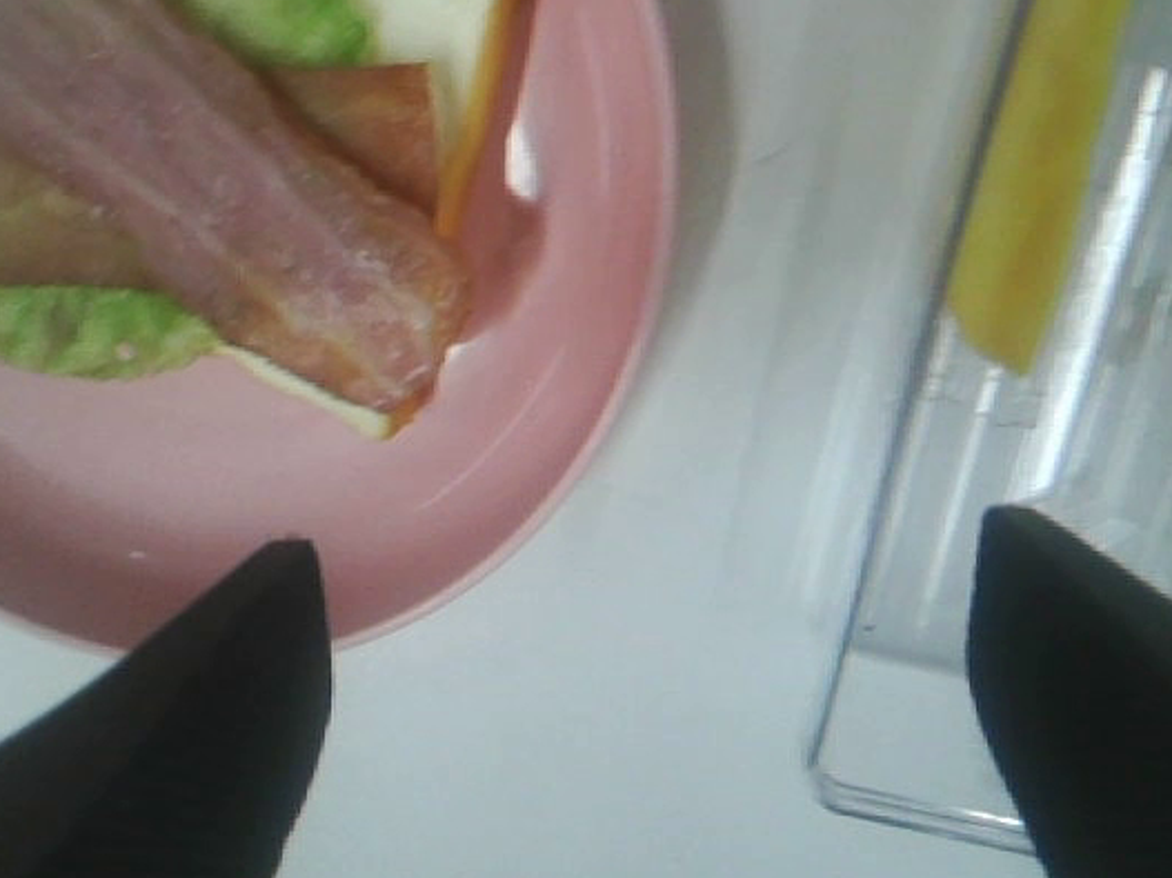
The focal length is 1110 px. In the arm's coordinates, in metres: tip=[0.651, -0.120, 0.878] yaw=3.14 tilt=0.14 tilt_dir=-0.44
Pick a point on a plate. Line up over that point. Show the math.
Plate: pixel (81, 501)
Going straight down, the gripper lands at: (691, 274)
Gap right in the image: about -0.142 m
Gap up in the image: about -0.056 m
Image right, in the arm's axes = (cos(yaw), sin(yaw)) = (cos(3.14), sin(3.14)) = (-1.000, 0.002)
Image up, in the arm's axes = (-sin(yaw), cos(yaw)) = (-0.002, -1.000)
Move = gap right * image right + gap up * image up = -0.142 * (-1.000, 0.002) + (-0.056) * (-0.002, -1.000) = (0.142, 0.056) m
Goal = tip + move = (0.651, -0.120) + (0.142, 0.056) = (0.793, -0.064) m
Distance to move = sqrt(0.142^2 + 0.056^2) = 0.153 m
Lined up already (within 0.02 m)? 0.153 >= 0.02, so no
